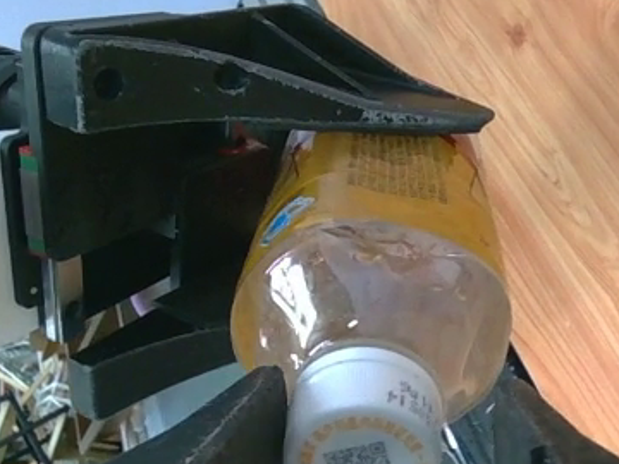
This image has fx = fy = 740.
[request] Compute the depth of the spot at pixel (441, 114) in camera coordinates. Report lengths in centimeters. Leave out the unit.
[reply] 21.7
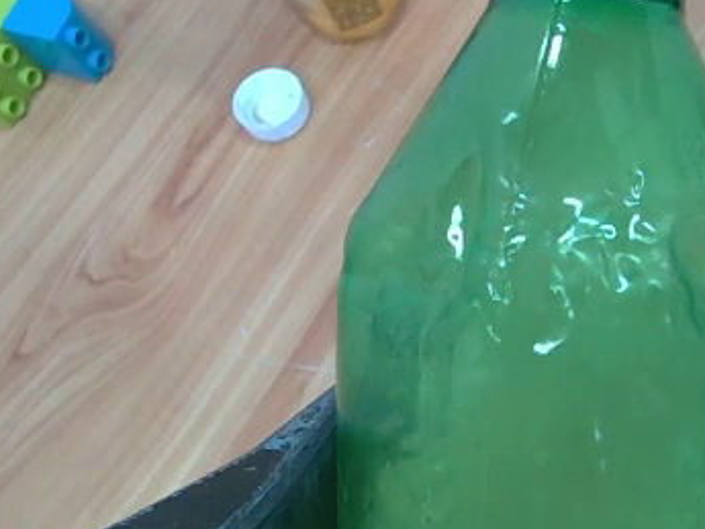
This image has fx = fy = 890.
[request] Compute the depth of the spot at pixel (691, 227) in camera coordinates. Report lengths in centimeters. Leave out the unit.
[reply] 9.6
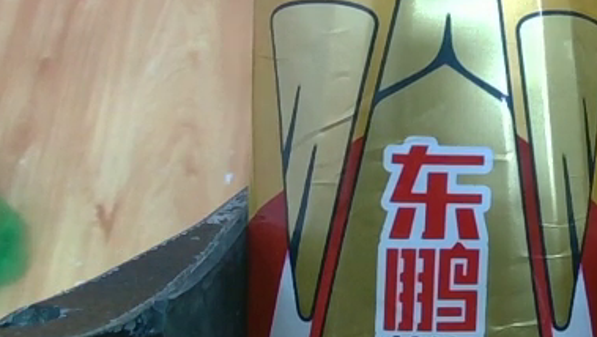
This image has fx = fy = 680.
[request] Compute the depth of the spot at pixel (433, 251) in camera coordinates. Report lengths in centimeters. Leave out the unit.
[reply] 9.0
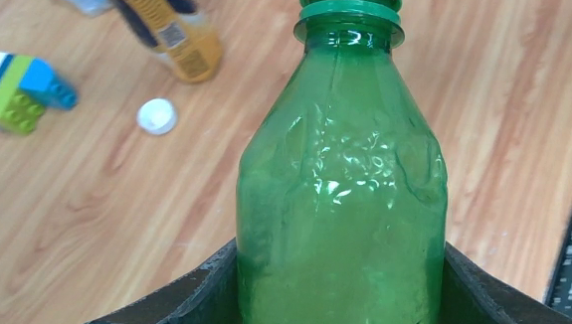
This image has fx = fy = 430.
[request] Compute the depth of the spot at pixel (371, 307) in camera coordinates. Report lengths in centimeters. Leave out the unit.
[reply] 9.8
